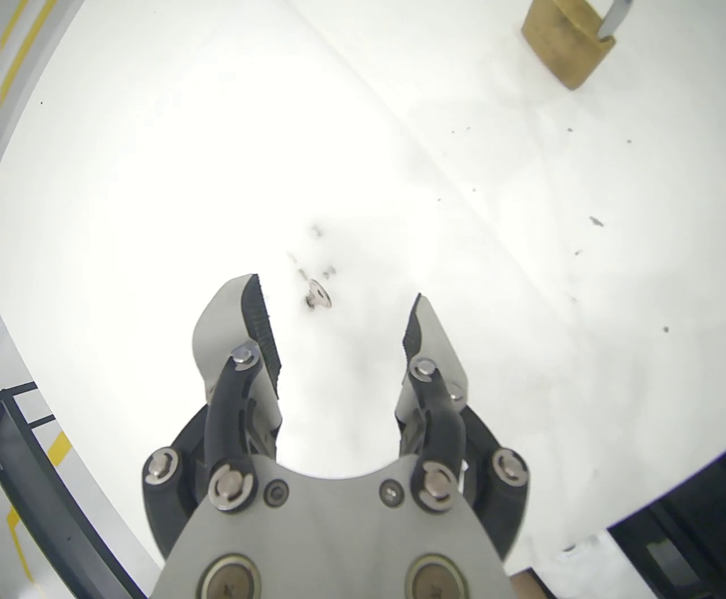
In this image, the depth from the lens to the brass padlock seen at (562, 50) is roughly 12.1 cm.
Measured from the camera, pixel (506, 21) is 13.8 cm away.
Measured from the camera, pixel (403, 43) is 15.2 cm away.
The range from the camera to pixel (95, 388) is 25.0 cm.
